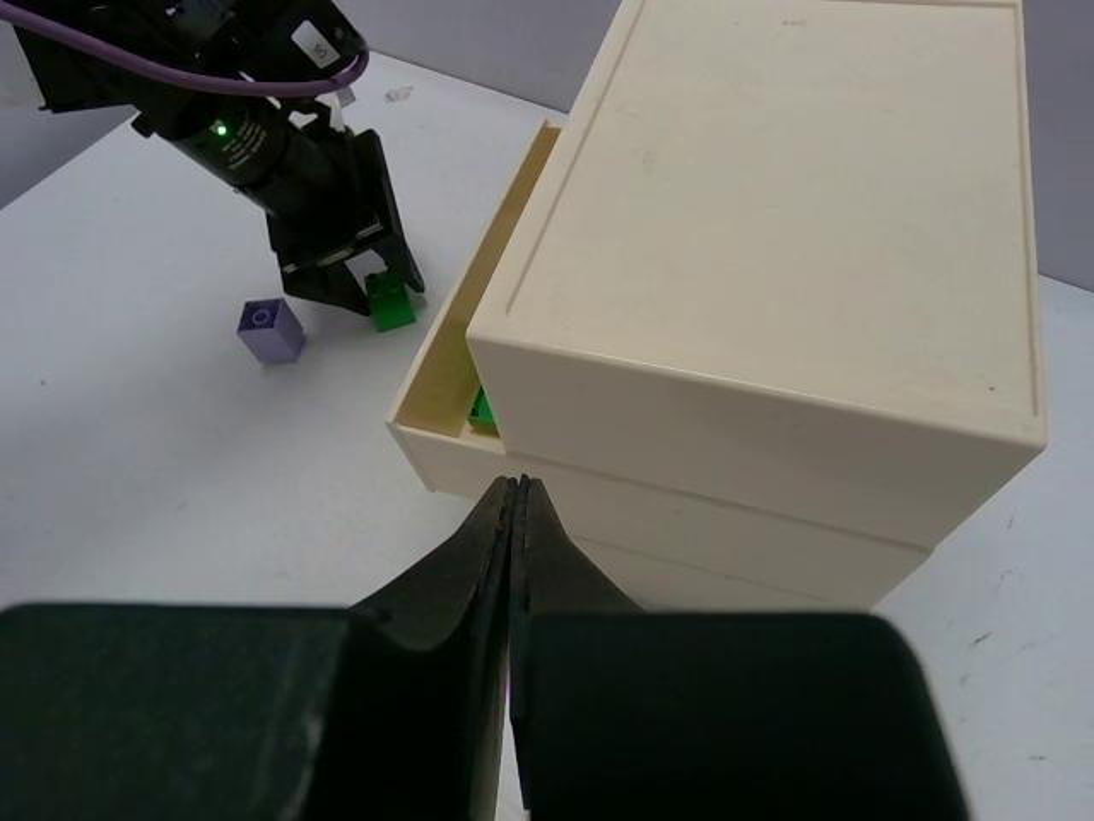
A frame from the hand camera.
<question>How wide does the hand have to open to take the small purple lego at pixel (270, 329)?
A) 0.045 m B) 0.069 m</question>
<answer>A) 0.045 m</answer>
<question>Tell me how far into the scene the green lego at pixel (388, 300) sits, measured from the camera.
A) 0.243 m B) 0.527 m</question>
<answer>B) 0.527 m</answer>
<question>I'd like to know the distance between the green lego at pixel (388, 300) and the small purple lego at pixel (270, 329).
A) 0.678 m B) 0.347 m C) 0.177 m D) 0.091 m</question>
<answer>D) 0.091 m</answer>
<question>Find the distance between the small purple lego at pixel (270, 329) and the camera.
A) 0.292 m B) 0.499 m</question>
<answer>B) 0.499 m</answer>
